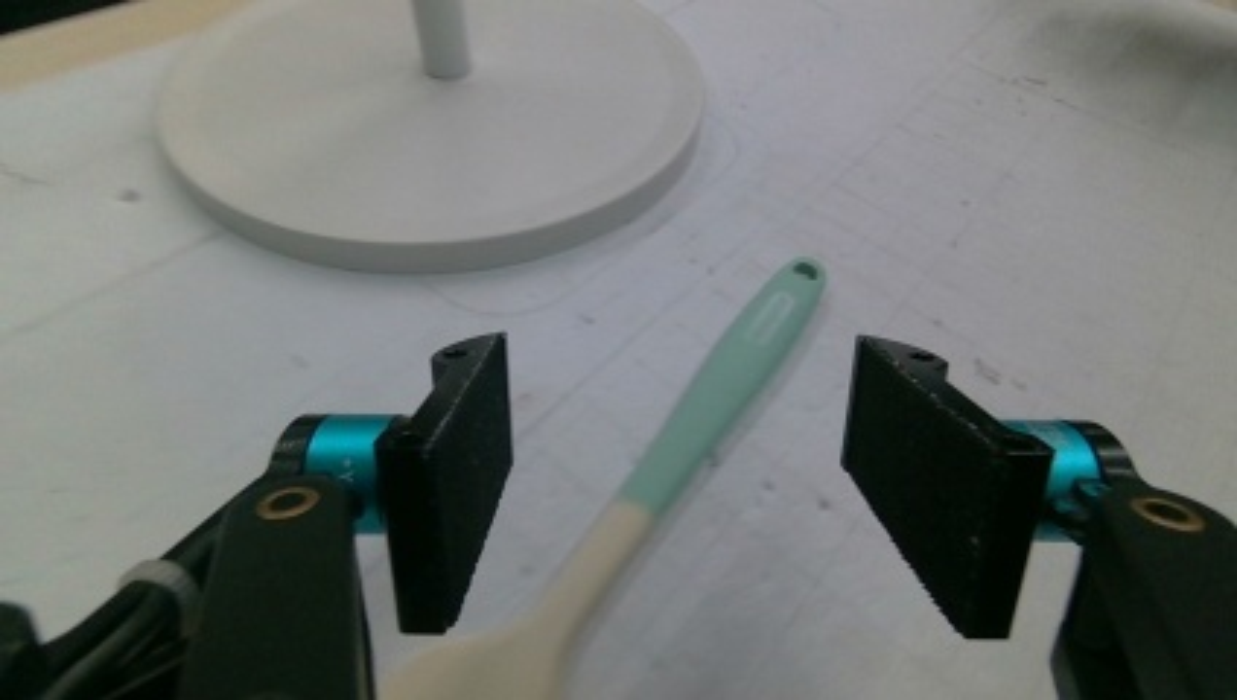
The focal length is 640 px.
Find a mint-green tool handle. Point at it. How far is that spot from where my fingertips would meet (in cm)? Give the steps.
Where the fingertips would meet: pixel (672, 392), depth ≈ 11.4 cm
Mint-green tool handle: pixel (748, 354), depth ≈ 18.6 cm
Ahead = object depth - fingertip depth = 18.6 - 11.4 = 7.2 cm
Right of the fingertips ≈ 2.8 cm
Down from the fingertips ≈ -0.6 cm
Straight-line distance = √(ahead² + right² + down²) = √(7.2² + 2.8² + (-0.6)²) = 7.7 cm
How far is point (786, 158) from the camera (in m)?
0.251
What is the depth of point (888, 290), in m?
0.210
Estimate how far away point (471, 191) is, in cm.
20.7
